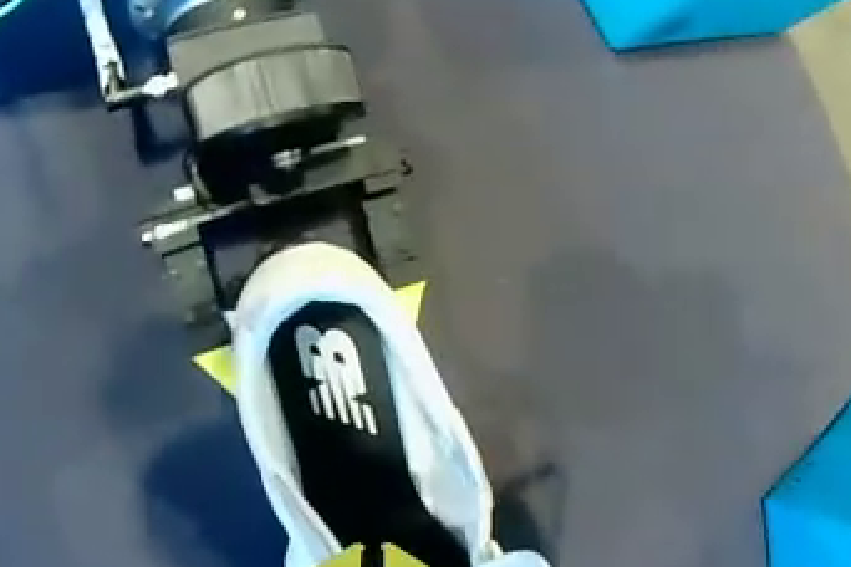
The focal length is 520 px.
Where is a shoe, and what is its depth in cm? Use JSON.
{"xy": [354, 428], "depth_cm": 26.3}
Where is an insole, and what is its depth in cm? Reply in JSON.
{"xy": [327, 354], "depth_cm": 25.8}
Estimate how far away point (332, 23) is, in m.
0.29
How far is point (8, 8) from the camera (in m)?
0.18
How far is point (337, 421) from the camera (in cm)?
26.2
